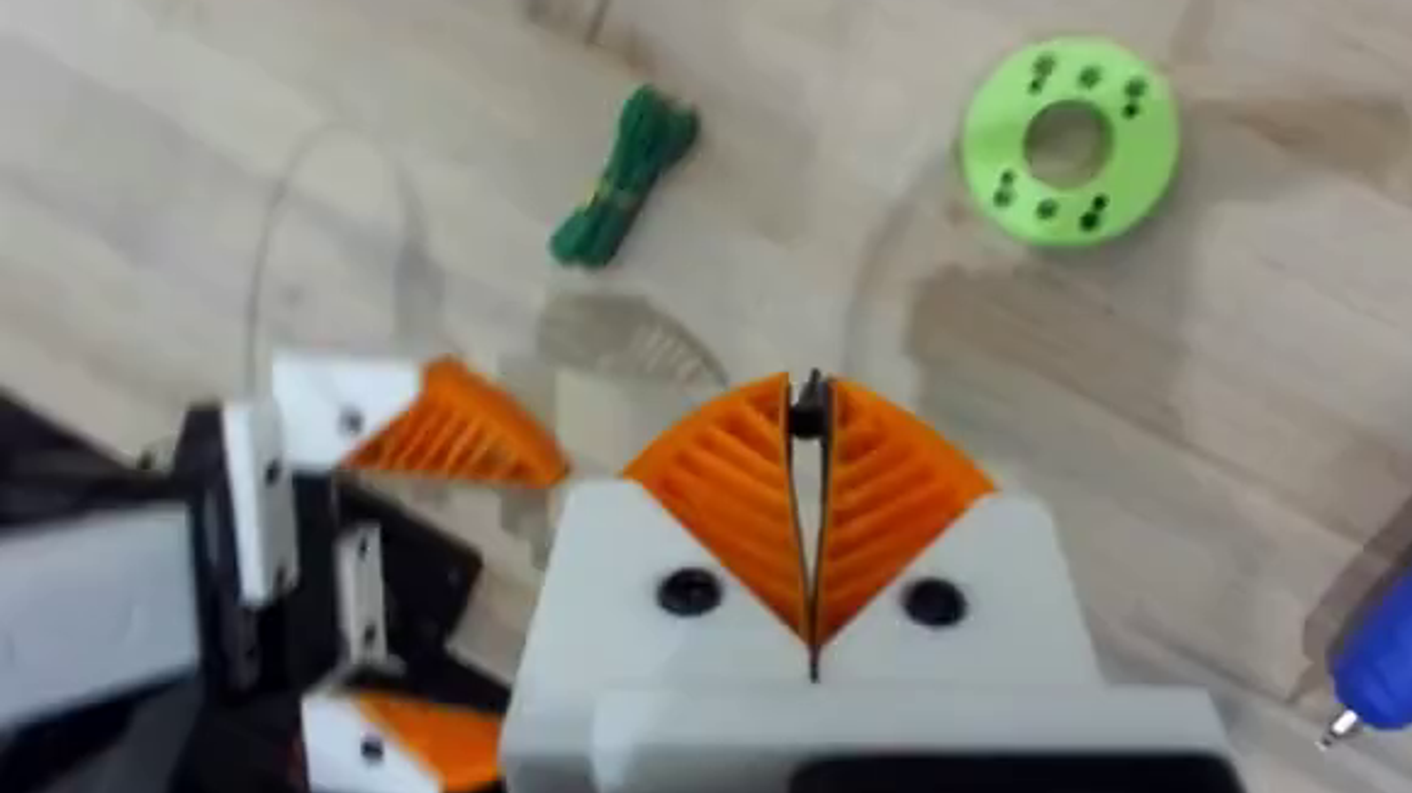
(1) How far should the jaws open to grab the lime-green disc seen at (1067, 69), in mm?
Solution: The lime-green disc seen at (1067, 69) has a width of 89 mm.
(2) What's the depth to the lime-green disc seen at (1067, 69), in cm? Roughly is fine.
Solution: The lime-green disc seen at (1067, 69) is at a depth of 38 cm.
